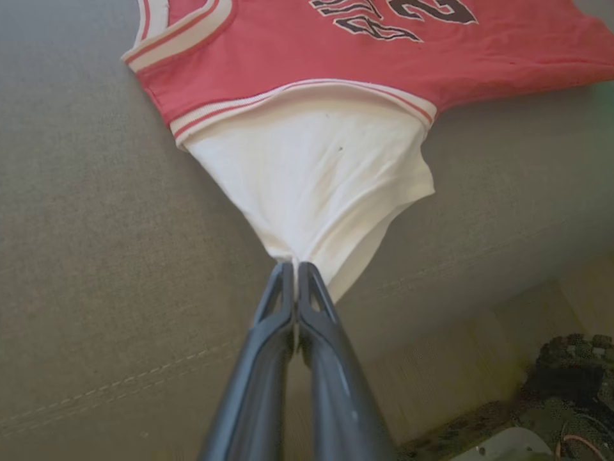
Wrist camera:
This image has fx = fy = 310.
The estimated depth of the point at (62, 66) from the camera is 20 centimetres.
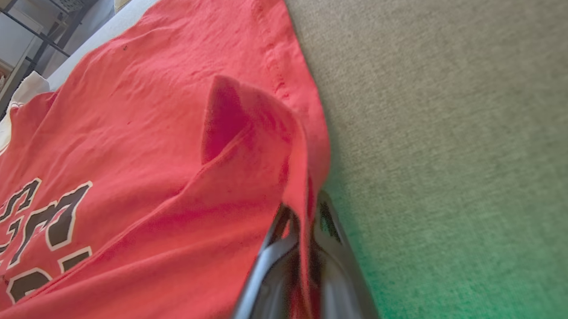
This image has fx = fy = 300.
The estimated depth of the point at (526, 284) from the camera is 7 centimetres.
